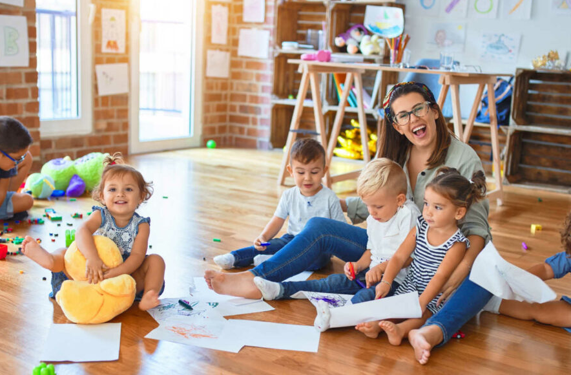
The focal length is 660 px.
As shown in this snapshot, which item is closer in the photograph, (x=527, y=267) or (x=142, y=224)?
(x=142, y=224)

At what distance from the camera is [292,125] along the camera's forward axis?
386cm

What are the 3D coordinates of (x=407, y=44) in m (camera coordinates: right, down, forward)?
(0.90, -1.05, 4.86)

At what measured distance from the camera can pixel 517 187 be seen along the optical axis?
430cm

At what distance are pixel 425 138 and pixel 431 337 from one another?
2.17 ft

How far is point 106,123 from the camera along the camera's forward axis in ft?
15.2

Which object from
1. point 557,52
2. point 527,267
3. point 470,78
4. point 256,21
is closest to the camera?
point 527,267

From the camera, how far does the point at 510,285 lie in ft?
6.00

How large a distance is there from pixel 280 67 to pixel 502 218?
2.55 meters

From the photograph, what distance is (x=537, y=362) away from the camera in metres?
1.72

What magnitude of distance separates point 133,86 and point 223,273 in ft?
9.92

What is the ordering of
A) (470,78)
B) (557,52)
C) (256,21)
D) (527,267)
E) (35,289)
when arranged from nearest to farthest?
(35,289) → (527,267) → (470,78) → (557,52) → (256,21)

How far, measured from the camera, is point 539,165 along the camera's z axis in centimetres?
447

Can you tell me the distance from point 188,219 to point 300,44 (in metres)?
2.47

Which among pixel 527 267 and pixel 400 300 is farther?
pixel 527 267

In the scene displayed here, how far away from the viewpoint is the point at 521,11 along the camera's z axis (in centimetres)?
440

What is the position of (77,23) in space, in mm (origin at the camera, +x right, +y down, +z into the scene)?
(-1346, -1059, 4307)

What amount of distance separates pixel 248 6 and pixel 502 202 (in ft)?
8.80

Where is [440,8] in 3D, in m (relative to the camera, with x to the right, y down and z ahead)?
(1.10, -1.27, 4.66)

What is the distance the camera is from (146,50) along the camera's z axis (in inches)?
197

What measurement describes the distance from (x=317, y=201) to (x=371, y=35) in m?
2.75

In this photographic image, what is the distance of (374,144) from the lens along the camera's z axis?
4849 millimetres

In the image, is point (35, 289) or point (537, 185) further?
point (537, 185)
